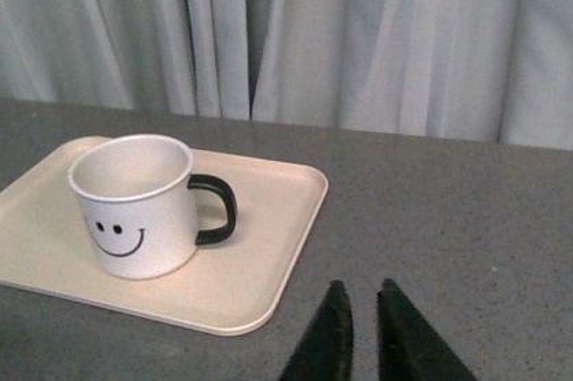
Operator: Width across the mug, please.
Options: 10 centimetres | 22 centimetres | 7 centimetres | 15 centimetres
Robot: 10 centimetres
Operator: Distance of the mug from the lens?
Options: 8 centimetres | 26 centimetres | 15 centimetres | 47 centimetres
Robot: 47 centimetres
